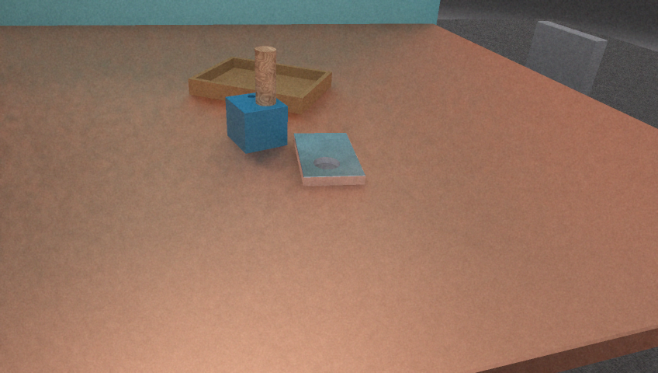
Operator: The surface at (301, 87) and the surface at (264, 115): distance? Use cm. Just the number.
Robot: 23.9
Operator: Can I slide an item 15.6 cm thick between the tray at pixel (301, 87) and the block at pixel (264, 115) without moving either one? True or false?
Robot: False
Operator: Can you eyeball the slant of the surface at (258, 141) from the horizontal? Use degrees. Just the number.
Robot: 90
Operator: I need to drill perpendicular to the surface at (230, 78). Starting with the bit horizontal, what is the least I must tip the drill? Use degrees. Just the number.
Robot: 90
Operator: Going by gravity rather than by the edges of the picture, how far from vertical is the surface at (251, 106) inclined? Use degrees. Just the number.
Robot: 90
